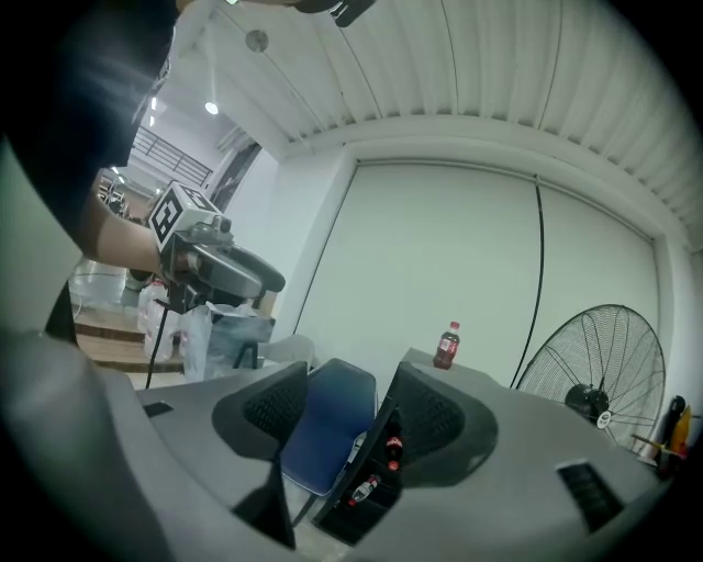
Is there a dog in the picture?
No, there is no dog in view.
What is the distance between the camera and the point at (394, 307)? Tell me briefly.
Approximately 44.5 in.
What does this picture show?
A fisheye view shows a room with dark gripper jaws at the bottom, a blue chair, a red-labelled bottle of dark drink, a large black fan, and a person's arm with a marker-covered device on the left.
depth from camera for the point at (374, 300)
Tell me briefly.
It's 47.5 in away.
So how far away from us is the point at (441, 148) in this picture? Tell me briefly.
43.6 in or so.
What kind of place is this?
It is an indoor room with white walls and a ribbed white ceiling.
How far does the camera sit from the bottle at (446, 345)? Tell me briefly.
The bottle at (446, 345) sits about 17.3 in away.
